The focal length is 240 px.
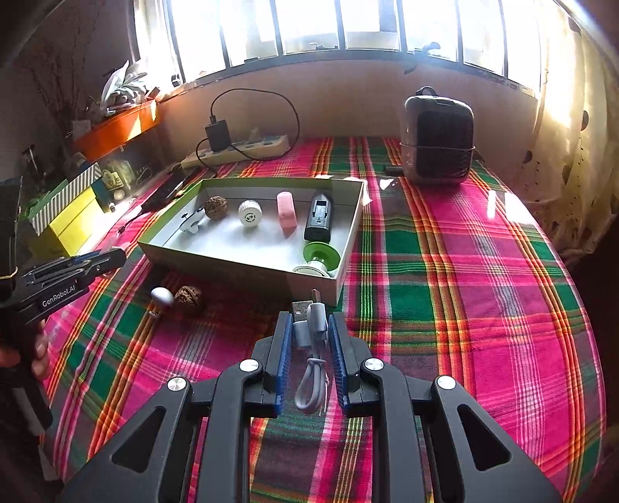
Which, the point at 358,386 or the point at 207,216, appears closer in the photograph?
the point at 358,386

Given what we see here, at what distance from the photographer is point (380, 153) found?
416 millimetres

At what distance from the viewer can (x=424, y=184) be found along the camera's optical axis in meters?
0.310

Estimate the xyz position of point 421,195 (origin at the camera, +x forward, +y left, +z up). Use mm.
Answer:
(293, -156, 88)

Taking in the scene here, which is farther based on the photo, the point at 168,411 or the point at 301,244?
the point at 301,244

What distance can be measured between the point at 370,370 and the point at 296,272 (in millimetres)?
108

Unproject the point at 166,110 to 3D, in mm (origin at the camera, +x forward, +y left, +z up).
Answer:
(490, 403, 423)

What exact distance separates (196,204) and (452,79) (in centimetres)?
59.0

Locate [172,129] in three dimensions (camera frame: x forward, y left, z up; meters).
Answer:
(0.533, 0.391, 0.376)

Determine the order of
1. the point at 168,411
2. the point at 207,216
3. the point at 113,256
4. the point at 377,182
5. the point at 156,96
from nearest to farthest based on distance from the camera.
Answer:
the point at 168,411 → the point at 113,256 → the point at 207,216 → the point at 377,182 → the point at 156,96

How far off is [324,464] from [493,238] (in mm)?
283

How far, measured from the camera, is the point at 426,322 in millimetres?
166

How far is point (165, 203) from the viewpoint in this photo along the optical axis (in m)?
0.367

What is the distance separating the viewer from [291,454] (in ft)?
0.368

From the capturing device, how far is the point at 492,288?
0.573 ft

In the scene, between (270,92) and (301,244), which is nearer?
(301,244)

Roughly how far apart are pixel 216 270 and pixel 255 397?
161mm

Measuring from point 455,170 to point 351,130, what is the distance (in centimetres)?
30.2

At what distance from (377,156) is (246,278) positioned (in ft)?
1.128

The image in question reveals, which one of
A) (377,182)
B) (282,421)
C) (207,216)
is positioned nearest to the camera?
(282,421)

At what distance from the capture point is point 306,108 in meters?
0.474

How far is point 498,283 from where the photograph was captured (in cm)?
17.6

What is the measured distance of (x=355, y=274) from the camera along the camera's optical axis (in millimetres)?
210
